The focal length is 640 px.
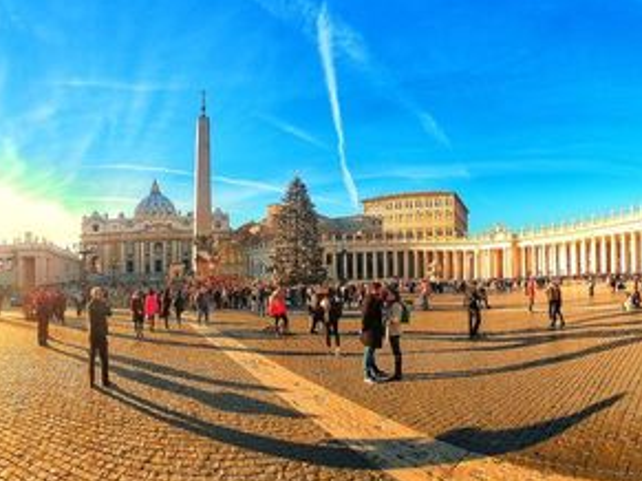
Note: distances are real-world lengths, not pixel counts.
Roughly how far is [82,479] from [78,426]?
191 cm

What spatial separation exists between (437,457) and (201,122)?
148 feet

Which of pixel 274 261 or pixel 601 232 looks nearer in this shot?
pixel 274 261

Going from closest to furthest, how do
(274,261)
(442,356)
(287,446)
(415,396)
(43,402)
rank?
1. (287,446)
2. (43,402)
3. (415,396)
4. (442,356)
5. (274,261)

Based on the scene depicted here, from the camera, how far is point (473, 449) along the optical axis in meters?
6.89

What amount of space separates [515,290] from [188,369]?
164 ft

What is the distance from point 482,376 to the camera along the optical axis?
11661mm

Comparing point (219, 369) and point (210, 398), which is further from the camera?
point (219, 369)

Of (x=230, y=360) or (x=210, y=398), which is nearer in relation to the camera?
(x=210, y=398)

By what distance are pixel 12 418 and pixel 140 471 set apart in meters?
2.66

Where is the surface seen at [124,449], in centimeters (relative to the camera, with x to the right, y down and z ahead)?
(-191, 206, 600)

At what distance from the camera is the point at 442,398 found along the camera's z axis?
956 centimetres

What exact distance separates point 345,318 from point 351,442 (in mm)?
20028

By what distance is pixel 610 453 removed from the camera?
276 inches

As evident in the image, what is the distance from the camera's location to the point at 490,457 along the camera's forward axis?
6.61 metres

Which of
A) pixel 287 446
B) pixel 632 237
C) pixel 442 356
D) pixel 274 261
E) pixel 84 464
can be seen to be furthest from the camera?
pixel 632 237

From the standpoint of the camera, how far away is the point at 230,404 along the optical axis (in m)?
8.45

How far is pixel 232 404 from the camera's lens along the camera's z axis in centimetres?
846

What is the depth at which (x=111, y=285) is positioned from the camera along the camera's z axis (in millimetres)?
66851

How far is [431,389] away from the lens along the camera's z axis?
404 inches

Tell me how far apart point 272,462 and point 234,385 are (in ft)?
14.0

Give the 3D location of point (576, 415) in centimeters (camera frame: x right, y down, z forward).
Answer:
(284, 207, 864)

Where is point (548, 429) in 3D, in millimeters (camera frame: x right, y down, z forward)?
(2321, 2054, 7886)
